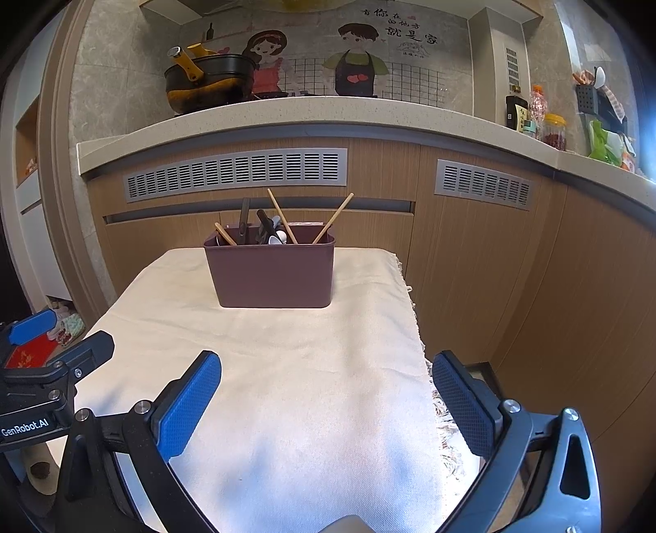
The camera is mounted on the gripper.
the white spoon at (280, 237) observed depth:
37cm
lens-to-surface at (417, 130) distance:
42cm
nearer item, the surface at (452, 146) vs the surface at (396, 308):
The surface at (396, 308)
the surface at (289, 137) distance from lens:
45cm
measured distance the white spoon at (280, 237) to the surface at (498, 132):
51cm
greater camera distance (the surface at (498, 132), the surface at (255, 398)):
The surface at (498, 132)
